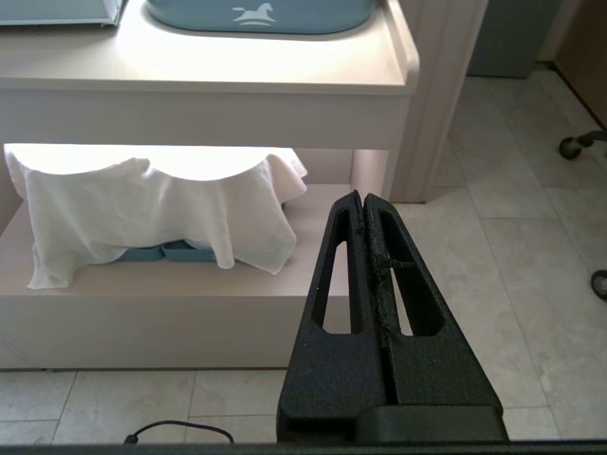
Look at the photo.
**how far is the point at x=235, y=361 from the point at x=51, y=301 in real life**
44.7cm

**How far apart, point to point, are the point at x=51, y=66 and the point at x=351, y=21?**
38.1cm

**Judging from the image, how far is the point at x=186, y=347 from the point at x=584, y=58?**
221.1cm

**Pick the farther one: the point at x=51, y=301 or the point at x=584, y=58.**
the point at x=584, y=58

